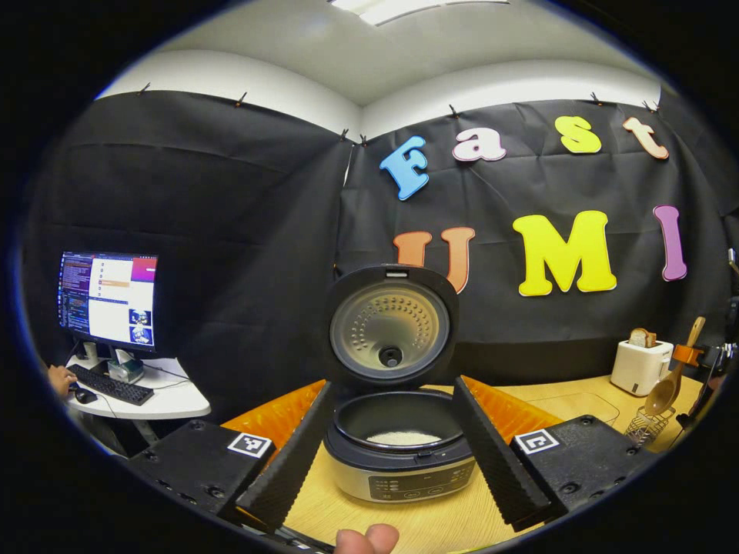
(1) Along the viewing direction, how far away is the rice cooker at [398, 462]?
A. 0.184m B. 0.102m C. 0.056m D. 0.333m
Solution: A
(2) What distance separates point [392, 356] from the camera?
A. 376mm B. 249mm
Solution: A
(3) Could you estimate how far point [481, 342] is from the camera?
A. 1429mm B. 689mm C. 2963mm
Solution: B
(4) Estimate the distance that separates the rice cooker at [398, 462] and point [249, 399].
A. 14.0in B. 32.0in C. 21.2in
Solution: B
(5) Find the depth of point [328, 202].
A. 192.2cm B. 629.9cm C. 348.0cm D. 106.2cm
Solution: D
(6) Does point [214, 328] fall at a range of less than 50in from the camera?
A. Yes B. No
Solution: A
